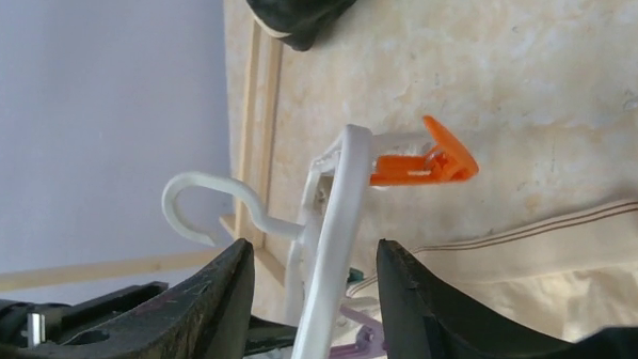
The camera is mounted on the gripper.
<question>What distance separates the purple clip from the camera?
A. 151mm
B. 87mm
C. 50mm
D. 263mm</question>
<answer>D</answer>
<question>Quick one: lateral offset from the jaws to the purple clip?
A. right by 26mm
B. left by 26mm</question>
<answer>A</answer>
